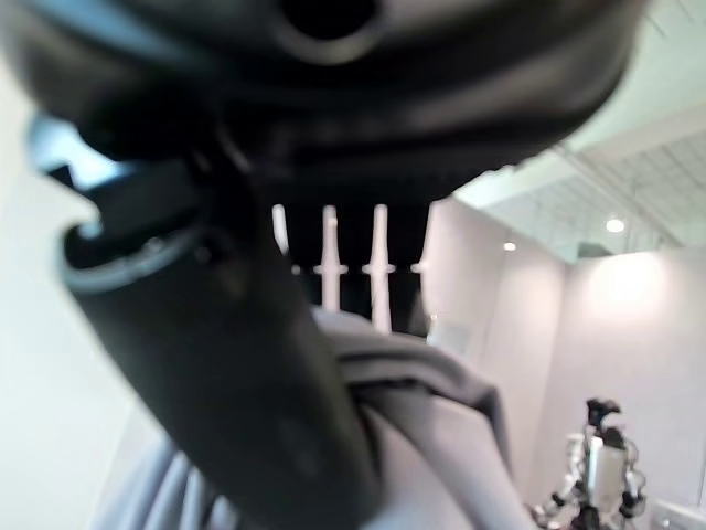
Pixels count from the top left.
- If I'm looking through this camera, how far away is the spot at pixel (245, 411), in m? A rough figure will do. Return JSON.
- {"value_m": 0.07}
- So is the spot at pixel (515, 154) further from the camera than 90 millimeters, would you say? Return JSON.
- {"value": false}
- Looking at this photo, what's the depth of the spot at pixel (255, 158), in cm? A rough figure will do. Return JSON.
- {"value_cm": 6}
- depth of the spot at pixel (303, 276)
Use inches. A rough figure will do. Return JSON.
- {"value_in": 4}
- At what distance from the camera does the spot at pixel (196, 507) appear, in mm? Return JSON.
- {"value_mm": 81}
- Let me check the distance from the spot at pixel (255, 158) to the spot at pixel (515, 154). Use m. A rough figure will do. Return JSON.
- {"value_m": 0.05}
